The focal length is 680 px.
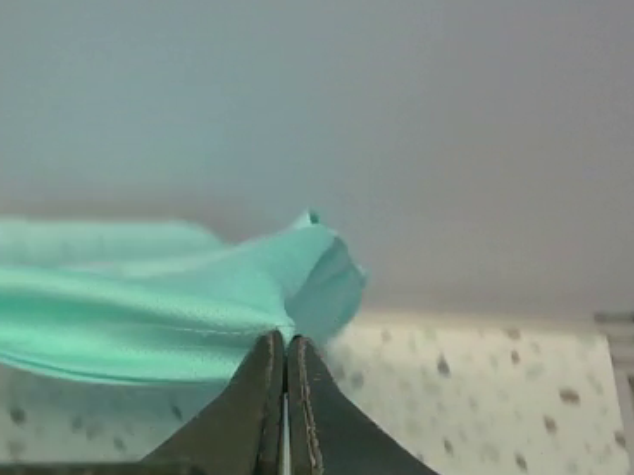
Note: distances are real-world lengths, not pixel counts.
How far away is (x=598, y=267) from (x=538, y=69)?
237mm

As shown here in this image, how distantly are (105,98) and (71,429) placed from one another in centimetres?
33.7

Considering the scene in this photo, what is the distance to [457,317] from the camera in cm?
73.9

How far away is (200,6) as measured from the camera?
55.5 cm

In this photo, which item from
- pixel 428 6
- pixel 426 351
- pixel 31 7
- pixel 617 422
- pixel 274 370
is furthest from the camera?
pixel 426 351

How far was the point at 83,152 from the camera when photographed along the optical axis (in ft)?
2.214

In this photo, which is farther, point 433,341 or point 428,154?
point 433,341

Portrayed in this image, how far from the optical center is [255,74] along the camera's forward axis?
59.0cm

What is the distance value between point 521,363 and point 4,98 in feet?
1.873

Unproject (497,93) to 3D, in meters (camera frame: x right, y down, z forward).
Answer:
(0.149, -0.119, 0.572)

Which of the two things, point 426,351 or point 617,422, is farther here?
point 426,351

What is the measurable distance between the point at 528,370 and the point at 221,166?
1.205ft

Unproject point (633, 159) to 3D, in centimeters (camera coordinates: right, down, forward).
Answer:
(27.3, -6.7, 59.7)

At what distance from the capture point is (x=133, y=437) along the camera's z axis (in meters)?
0.669

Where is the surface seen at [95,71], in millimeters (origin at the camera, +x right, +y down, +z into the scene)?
(-199, -149, 609)

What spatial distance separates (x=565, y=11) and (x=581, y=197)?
7.20 inches

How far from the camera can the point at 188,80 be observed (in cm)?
60.2

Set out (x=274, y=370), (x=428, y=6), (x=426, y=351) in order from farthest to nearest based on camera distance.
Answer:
(x=426, y=351), (x=428, y=6), (x=274, y=370)

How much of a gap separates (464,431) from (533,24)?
36.4 centimetres

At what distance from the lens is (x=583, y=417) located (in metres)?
0.638

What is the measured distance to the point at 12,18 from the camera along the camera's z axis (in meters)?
0.583

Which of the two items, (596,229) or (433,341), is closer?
(596,229)

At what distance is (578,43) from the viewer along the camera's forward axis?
0.535 m
